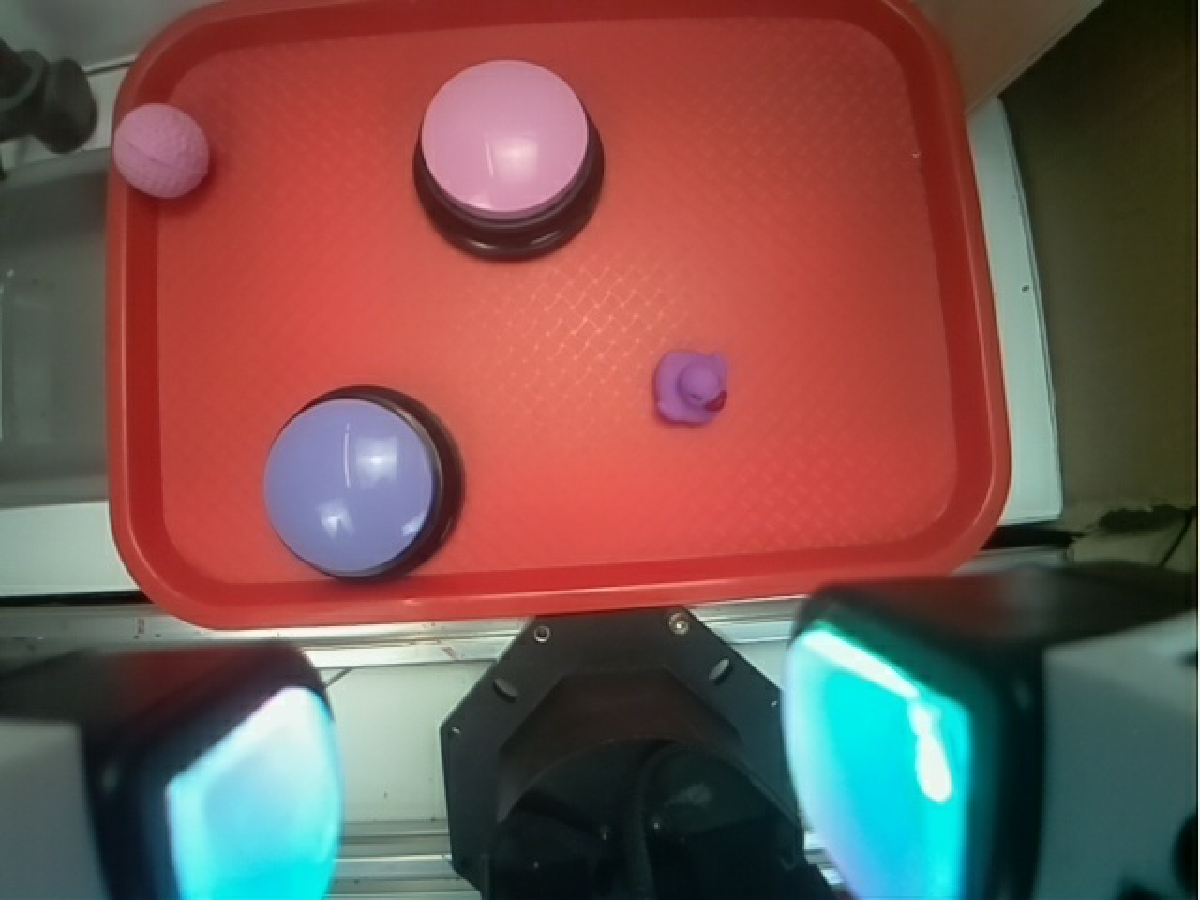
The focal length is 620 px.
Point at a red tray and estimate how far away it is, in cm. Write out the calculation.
Pixel: (880, 284)
Edge pixels: (107, 319), (989, 287)
Size in pixels = sqrt((989 - 107)**2 + (319 - 287)**2) = 883 px
Actual size ~ 40.7 cm
Distance = focal length * actual size / size in pixels = 620 * 40.7 / 883 = 28.6 cm
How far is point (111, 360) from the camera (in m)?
0.267
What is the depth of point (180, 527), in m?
0.277
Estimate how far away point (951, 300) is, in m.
0.285
